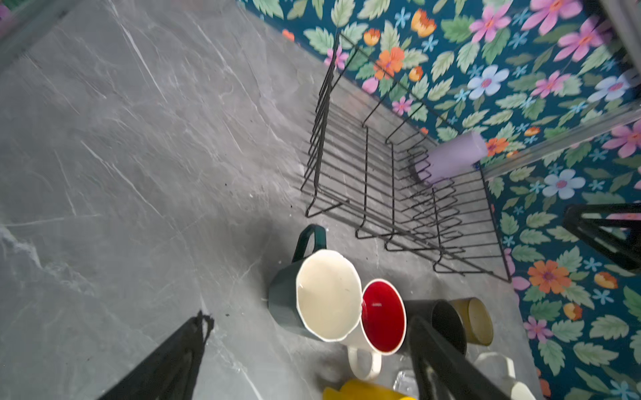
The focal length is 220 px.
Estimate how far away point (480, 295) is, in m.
0.565
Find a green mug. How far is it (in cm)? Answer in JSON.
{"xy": [324, 290], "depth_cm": 28.9}
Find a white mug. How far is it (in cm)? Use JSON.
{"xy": [377, 336], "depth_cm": 31.5}
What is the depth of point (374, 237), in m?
0.447
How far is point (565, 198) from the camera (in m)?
0.669
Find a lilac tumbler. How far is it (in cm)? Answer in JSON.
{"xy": [455, 154], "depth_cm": 49.0}
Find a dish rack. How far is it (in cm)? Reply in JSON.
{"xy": [364, 185], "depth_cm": 48.3}
